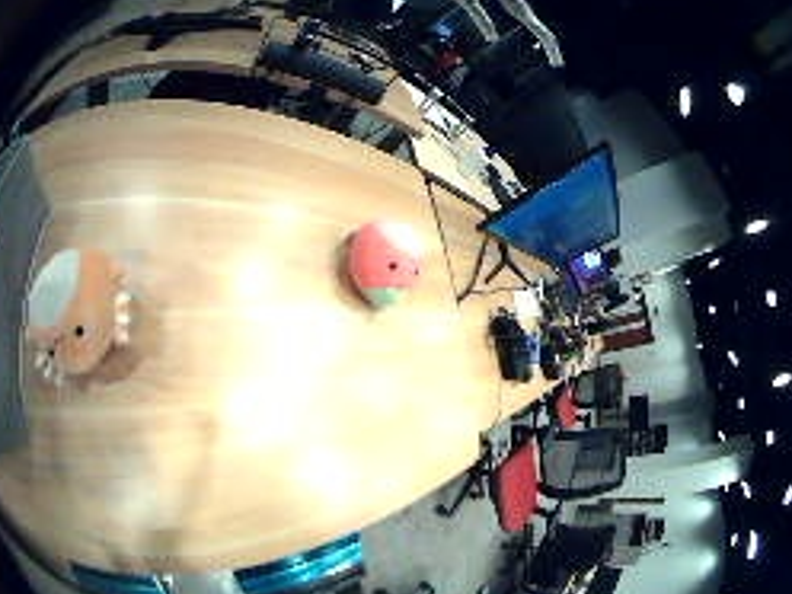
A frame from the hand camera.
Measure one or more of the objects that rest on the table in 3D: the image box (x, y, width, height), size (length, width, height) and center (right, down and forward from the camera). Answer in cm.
red plush toy: [348, 220, 74, 90], [11.0, 8.0, 9.8], [-2.9, -3.9, 35.1] cm

